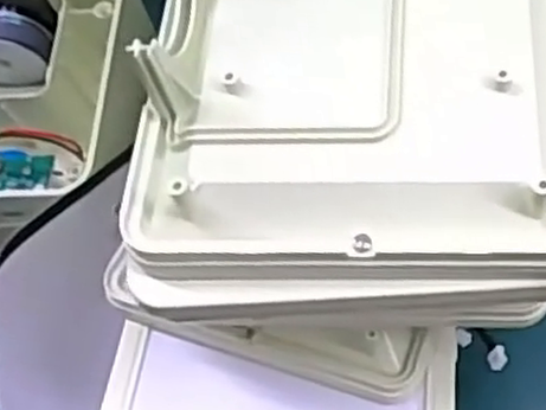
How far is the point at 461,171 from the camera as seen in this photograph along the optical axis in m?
0.167

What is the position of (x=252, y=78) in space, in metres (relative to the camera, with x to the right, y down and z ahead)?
(-0.004, -0.027, 0.184)

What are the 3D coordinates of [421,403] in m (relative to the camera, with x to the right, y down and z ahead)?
(0.042, 0.056, 0.244)

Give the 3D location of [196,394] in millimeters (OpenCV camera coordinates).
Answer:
(-21, 54, 259)

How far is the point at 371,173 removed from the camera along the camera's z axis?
0.171 meters

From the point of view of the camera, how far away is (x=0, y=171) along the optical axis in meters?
0.328

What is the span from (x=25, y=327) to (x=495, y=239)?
0.167 metres

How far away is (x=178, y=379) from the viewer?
0.261m

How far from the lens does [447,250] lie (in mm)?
165

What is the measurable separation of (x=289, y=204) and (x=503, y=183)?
4.3cm

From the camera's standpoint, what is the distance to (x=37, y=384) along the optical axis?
0.288m

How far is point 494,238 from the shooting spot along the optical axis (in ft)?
0.538

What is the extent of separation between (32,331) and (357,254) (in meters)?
0.145

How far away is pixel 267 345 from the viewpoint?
254mm

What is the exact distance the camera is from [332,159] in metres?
0.174
